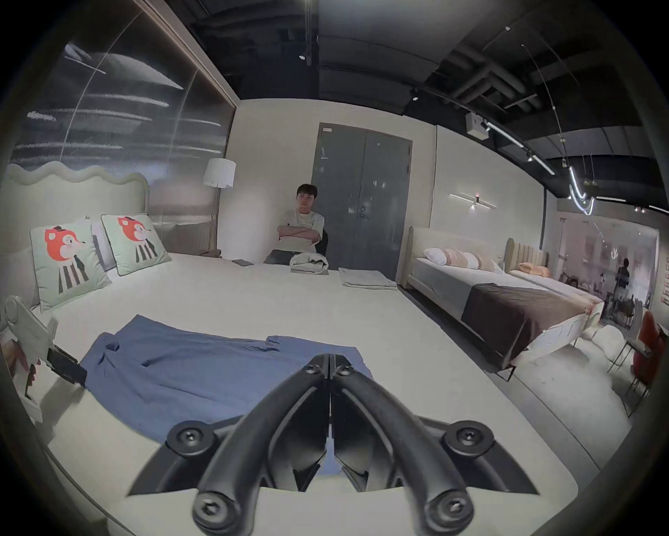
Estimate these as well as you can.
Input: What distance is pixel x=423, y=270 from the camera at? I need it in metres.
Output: 2.41
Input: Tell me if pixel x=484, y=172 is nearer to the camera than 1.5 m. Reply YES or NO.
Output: NO
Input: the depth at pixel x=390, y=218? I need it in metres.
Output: 2.81
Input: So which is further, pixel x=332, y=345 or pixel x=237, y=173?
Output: pixel x=237, y=173
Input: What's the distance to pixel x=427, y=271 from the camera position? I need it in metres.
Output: 2.32
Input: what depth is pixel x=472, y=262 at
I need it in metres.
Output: 2.40
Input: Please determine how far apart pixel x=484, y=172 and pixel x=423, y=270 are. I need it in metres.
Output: 2.39
